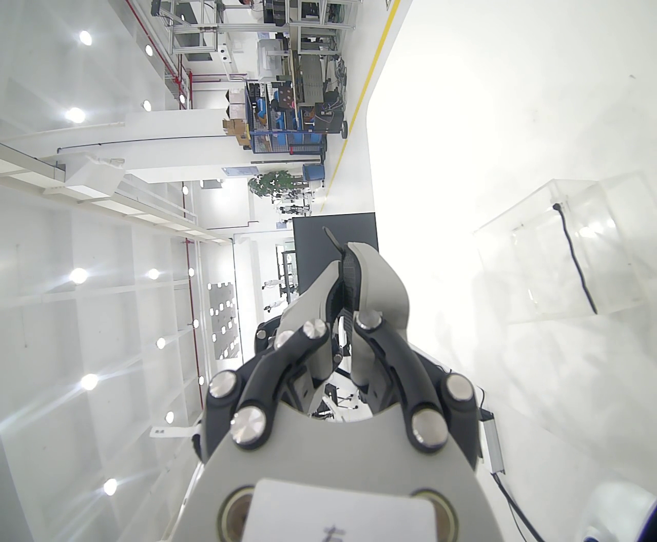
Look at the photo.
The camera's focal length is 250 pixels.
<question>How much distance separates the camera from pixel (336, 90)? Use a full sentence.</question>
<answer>The distance from the camera to pixel (336, 90) is 3.6 meters.</answer>
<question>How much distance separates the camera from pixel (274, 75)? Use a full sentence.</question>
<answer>The distance from the camera to pixel (274, 75) is 3.6 meters.</answer>
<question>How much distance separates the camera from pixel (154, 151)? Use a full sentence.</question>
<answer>The distance from the camera to pixel (154, 151) is 4.1 meters.</answer>
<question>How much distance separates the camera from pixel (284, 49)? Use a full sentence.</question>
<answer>The distance from the camera to pixel (284, 49) is 3.5 meters.</answer>
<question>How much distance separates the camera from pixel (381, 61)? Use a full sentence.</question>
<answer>The distance from the camera to pixel (381, 61) is 2.1 meters.</answer>
